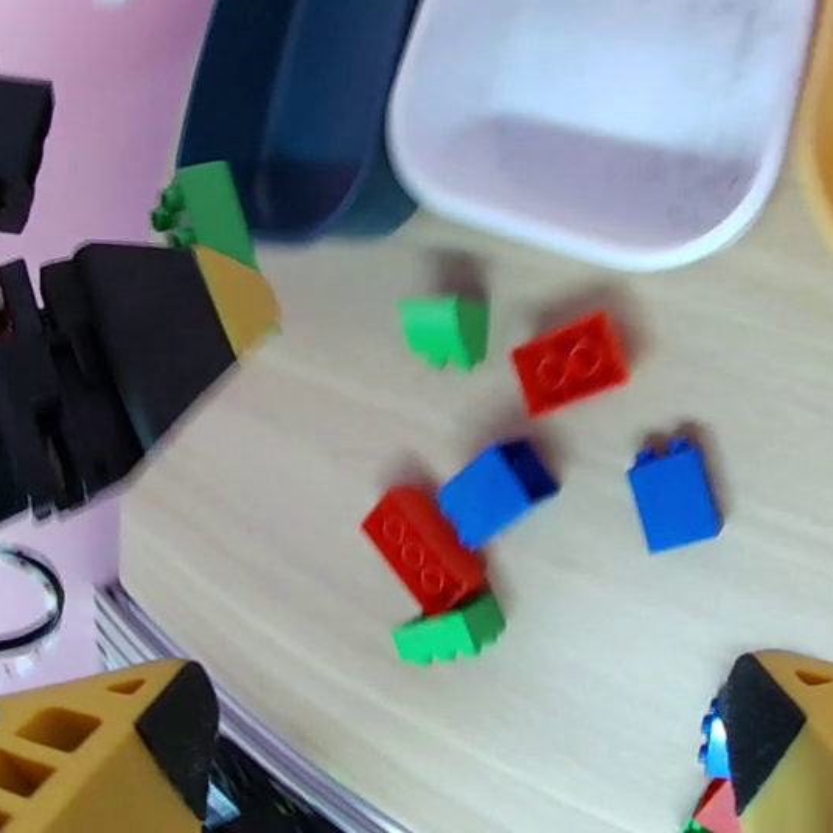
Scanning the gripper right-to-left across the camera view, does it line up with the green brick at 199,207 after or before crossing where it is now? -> After.
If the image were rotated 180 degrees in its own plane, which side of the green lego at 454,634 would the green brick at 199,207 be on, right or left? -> Right.
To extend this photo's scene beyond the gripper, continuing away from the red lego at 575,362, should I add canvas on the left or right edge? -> Left.
